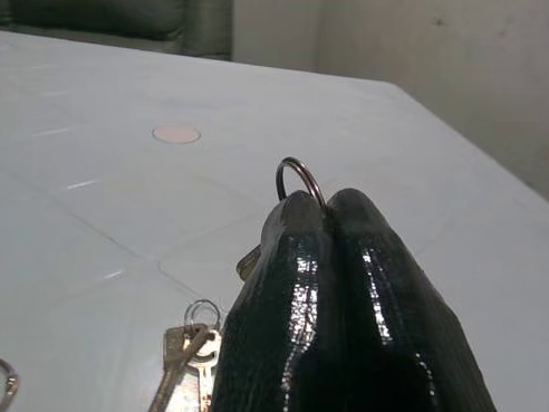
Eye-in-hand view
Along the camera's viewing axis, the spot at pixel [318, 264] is 6.9 centimeters out.
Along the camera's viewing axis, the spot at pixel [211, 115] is 54.3 centimeters out.
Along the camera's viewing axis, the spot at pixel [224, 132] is 49.8 centimeters out.
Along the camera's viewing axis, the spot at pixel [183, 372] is 21.8 centimeters out.
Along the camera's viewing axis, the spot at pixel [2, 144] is 40.0 centimeters out.
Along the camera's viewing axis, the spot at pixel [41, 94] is 53.0 centimeters out.
